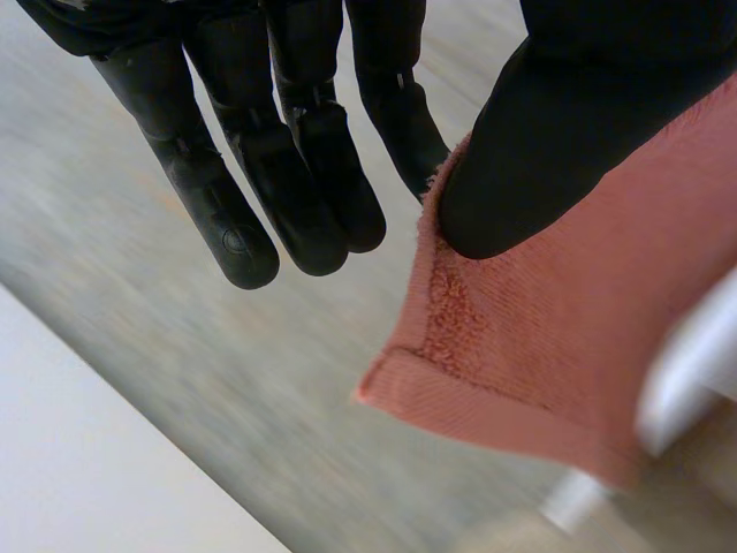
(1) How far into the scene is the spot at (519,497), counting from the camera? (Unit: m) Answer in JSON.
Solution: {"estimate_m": 0.524}
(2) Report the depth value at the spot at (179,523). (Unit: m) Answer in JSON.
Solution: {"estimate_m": 0.469}
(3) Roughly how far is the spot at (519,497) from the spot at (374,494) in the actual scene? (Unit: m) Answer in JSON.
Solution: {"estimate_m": 0.170}
